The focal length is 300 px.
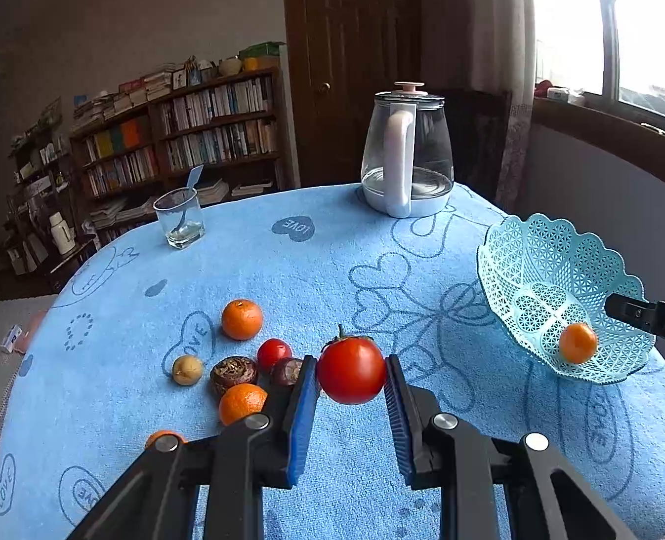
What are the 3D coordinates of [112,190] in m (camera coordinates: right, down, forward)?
(-1.633, -0.605, 1.761)

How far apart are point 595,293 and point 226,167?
1.97 metres

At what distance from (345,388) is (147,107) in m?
2.10

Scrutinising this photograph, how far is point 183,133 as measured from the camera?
1.59m

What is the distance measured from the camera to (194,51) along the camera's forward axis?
1.37 meters

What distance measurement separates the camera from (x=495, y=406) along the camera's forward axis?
195 mm

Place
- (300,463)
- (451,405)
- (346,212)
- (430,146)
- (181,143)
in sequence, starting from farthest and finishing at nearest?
(181,143), (346,212), (430,146), (451,405), (300,463)

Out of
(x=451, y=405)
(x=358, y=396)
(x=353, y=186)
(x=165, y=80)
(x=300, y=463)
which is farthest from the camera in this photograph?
(x=165, y=80)

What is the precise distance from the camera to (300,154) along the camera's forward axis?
188.7 cm

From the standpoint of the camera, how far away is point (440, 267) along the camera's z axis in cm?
34.2

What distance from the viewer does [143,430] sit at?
0.637 ft

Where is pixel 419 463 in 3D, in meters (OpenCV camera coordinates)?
(0.021, 0.048, 0.063)

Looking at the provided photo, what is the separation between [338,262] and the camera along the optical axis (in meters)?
0.36

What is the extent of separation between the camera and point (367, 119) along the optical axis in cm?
175.9

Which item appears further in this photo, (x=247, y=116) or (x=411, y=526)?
(x=247, y=116)

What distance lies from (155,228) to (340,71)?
1623 millimetres

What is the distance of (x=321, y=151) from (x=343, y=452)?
1.93 m

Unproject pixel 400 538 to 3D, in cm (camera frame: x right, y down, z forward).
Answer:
(3.8, 16.2, 12.7)

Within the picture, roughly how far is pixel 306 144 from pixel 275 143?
23.8cm

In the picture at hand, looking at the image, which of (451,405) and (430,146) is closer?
(451,405)

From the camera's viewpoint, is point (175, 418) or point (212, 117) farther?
point (212, 117)

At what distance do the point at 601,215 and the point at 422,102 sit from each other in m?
0.71

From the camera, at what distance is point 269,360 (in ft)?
0.77
